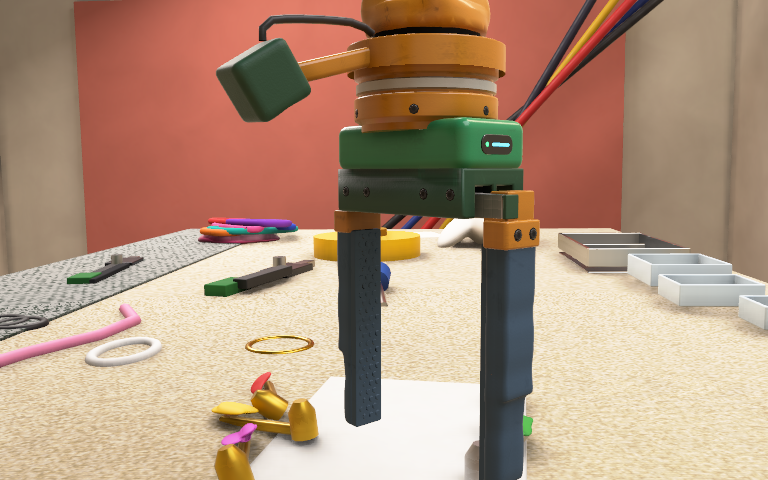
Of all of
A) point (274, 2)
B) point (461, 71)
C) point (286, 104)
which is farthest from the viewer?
point (274, 2)

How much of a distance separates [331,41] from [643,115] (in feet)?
4.767

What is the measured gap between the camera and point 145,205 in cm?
328.3

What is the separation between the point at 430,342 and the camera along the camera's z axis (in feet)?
2.555

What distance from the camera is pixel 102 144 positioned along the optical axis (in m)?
3.268

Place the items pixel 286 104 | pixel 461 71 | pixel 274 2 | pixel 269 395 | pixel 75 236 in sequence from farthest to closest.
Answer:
1. pixel 75 236
2. pixel 274 2
3. pixel 269 395
4. pixel 461 71
5. pixel 286 104

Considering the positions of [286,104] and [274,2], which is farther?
[274,2]

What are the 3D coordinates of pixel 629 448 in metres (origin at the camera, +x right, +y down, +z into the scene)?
(0.170, 0.145, 0.481)

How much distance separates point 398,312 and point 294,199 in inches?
92.35

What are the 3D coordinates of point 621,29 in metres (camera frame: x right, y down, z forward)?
(0.922, -0.817, 2.696)

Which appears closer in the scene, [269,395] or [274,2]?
[269,395]

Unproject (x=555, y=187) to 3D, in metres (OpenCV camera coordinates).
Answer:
(0.775, -0.237, 3.136)

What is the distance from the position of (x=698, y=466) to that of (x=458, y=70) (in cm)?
32.7

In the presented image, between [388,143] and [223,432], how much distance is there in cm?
31.1

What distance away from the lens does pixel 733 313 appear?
35.93 inches

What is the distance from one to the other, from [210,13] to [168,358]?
2.762m

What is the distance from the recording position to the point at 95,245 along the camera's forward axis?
3322 mm

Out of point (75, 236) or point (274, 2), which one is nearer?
point (274, 2)

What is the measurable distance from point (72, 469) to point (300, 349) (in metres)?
0.313

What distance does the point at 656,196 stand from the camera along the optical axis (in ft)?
10.437

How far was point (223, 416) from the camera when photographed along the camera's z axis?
21.40 inches

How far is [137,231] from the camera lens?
10.825ft

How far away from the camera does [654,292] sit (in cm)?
106.9
